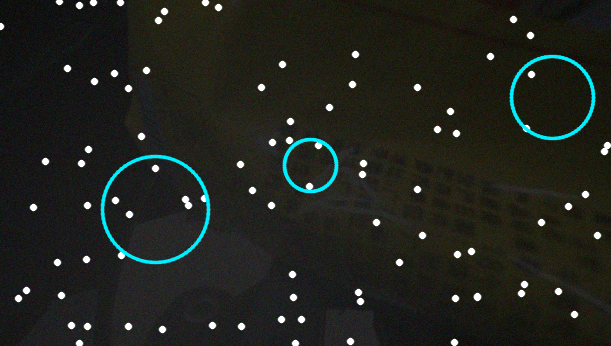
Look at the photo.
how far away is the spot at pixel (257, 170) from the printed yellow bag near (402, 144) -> 2.8 cm
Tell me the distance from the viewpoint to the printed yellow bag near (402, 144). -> 5.9 cm
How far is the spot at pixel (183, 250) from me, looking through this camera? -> 32.9 cm
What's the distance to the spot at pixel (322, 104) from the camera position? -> 6.1 cm
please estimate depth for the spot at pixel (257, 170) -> 6.1 cm
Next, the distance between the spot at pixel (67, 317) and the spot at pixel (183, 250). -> 114.7 cm
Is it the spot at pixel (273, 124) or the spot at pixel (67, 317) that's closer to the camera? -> The spot at pixel (273, 124)
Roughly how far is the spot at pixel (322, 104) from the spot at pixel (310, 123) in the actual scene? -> 0.4 cm
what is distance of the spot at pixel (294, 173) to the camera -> 6.1 cm
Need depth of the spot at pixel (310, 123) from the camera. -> 6.1 cm
